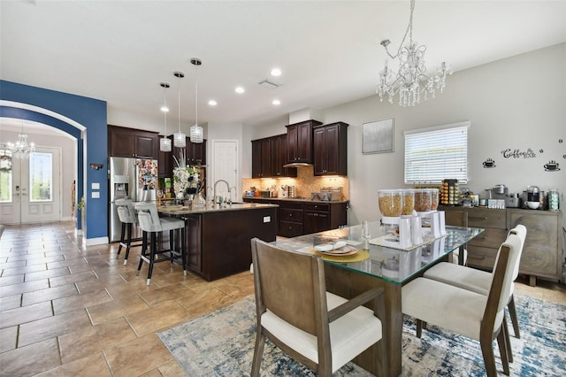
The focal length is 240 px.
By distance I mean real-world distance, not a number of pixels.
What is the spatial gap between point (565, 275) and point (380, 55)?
3.46 m

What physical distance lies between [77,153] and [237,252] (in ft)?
18.1

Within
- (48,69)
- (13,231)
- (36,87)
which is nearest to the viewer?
(48,69)

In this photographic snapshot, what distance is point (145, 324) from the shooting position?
2.16 m

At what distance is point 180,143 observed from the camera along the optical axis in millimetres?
4016

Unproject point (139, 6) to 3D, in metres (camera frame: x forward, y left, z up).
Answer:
(2.38, 1.40, 1.77)

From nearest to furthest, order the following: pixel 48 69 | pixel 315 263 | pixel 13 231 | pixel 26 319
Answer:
pixel 315 263 → pixel 26 319 → pixel 48 69 → pixel 13 231

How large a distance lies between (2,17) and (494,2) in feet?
16.1

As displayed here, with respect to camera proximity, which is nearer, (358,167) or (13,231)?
(358,167)

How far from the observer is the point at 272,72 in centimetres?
376

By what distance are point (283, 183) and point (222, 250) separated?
12.2ft

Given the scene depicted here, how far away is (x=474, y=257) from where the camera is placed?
129 inches

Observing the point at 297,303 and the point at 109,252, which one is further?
the point at 109,252

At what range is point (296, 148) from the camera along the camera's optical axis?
5746mm

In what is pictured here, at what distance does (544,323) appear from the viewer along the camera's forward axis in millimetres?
2127

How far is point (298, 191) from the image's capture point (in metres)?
6.33

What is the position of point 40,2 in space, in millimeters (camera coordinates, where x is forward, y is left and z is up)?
(2332, 2313, 1774)

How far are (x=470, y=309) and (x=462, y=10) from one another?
2757 millimetres

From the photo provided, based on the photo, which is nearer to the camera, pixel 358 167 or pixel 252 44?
pixel 252 44

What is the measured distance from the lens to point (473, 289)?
1.70 meters

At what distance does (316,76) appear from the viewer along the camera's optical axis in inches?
154

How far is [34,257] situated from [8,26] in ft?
11.4

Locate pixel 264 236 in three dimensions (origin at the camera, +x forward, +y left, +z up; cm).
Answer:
(382, 28, -75)
